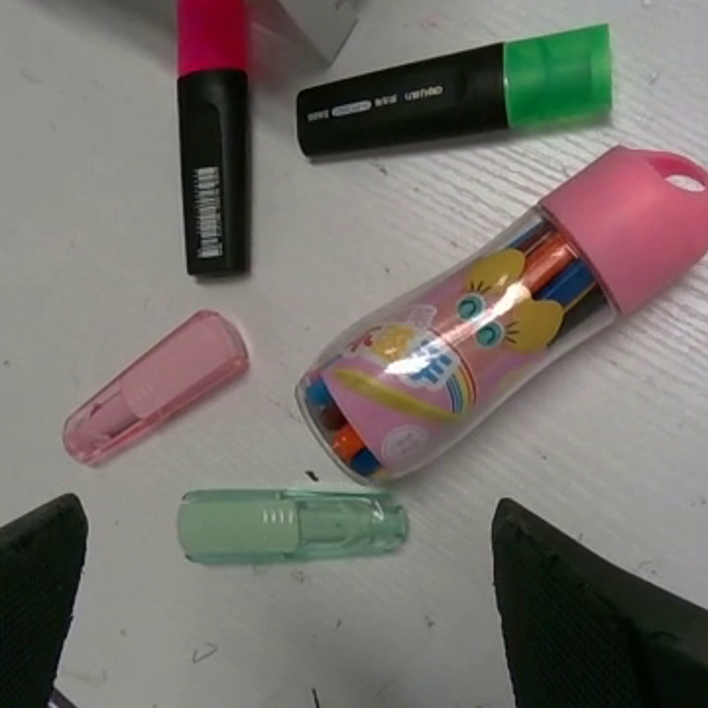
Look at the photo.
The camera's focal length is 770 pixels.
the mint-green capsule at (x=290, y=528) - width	2.6 centimeters
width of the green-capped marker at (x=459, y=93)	2.7 centimeters
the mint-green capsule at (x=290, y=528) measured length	8.6 centimeters
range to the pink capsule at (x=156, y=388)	29.3 centimeters
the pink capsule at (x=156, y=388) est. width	2.7 centimeters
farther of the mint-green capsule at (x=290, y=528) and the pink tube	The mint-green capsule
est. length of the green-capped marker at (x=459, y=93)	10.5 centimeters
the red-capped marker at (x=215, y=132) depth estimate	27.9 centimeters
